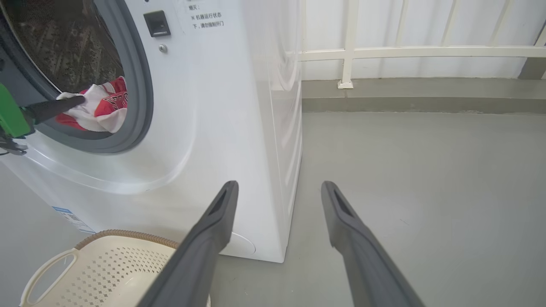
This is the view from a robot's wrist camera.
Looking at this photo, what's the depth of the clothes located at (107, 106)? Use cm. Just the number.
33.4

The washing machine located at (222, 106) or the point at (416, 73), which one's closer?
washing machine located at (222, 106)

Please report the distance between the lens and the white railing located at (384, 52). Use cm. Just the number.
93.4

